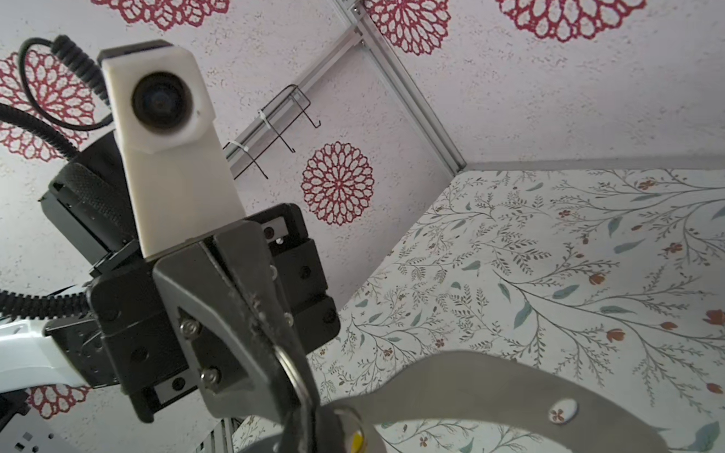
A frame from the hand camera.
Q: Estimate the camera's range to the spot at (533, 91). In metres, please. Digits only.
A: 0.628
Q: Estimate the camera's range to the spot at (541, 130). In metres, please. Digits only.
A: 0.671
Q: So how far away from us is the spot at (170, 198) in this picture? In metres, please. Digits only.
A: 0.150
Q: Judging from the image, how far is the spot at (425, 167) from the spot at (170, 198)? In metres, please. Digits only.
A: 0.782
